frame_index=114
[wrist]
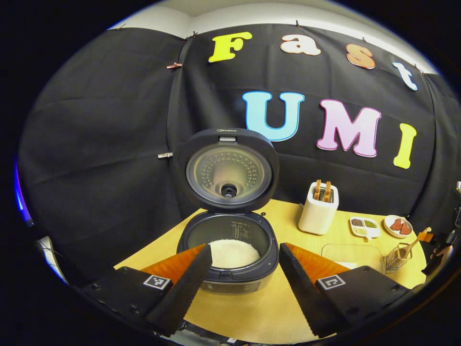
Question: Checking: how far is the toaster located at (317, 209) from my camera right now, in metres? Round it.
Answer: 0.45

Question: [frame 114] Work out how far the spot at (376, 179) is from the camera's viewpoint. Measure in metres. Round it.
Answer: 0.58

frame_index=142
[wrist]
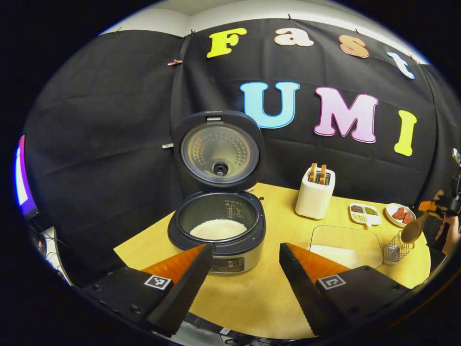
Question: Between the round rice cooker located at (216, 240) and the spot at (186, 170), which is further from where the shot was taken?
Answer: spot at (186, 170)

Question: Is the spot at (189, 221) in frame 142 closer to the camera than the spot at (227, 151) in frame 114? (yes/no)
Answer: No.

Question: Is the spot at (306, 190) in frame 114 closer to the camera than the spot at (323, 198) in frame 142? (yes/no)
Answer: No.

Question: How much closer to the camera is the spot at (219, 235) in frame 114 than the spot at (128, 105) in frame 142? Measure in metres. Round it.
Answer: 0.26

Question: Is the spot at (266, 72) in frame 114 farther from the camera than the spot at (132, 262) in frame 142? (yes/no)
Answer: Yes.

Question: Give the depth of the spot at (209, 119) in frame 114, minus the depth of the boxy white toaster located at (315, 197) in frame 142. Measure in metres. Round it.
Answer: 0.42

